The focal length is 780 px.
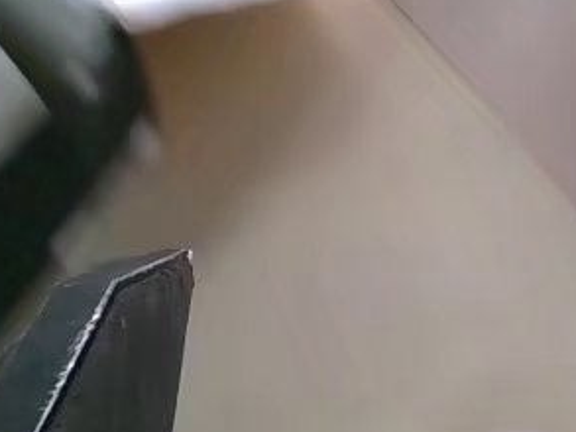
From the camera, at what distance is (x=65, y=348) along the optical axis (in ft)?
0.23

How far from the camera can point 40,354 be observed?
0.226ft

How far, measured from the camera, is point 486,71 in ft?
1.02

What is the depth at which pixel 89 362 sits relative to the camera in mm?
68

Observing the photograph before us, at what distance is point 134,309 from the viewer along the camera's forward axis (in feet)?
0.26

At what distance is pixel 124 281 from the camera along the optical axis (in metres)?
0.08

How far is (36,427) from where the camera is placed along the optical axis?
6.0 cm

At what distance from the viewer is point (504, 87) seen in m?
0.31

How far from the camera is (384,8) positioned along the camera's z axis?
0.32m
